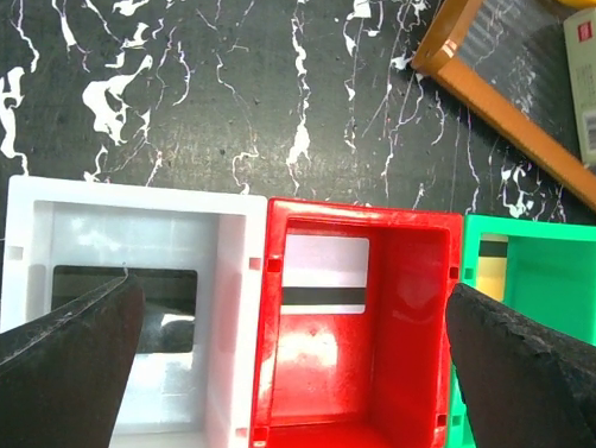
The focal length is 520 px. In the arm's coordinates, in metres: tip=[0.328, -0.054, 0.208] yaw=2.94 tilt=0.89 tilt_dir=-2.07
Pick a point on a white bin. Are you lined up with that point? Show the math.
White bin: at (82, 224)
Going straight down, the gripper lands at: (193, 240)
Error right in the image ~ -0.066 m
Error up in the image ~ 0.011 m
Image right, in the arm's axes = (cos(yaw), sin(yaw)) = (cos(2.94), sin(2.94)) = (-0.980, 0.200)
Image up, in the arm's axes = (-sin(yaw), cos(yaw)) = (-0.200, -0.980)
Move = error right * image right + error up * image up = -0.066 * (-0.980, 0.200) + 0.011 * (-0.200, -0.980) = (0.062, -0.024) m
New position = tip + move = (0.328, -0.054) + (0.062, -0.024) = (0.390, -0.078) m
Distance to move = sqrt(0.062**2 + (-0.024)**2) = 0.066 m
Lined up (within 0.02 m)? 0.066 >= 0.02, so no
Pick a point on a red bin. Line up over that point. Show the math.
Red bin: at (361, 262)
Going straight down, the gripper lands at: (193, 240)
Error right in the image ~ 0.118 m
Error up in the image ~ -0.018 m
Image right, in the arm's axes = (cos(yaw), sin(yaw)) = (cos(2.94), sin(2.94)) = (-0.980, 0.200)
Image up, in the arm's axes = (-sin(yaw), cos(yaw)) = (-0.200, -0.980)
Move = error right * image right + error up * image up = 0.118 * (-0.980, 0.200) + (-0.018) * (-0.200, -0.980) = (-0.112, 0.041) m
New position = tip + move = (0.328, -0.054) + (-0.112, 0.041) = (0.216, -0.013) m
Distance to move = sqrt((-0.112)**2 + 0.041**2) = 0.119 m
Lined up already (within 0.02 m)? 0.119 >= 0.02, so no
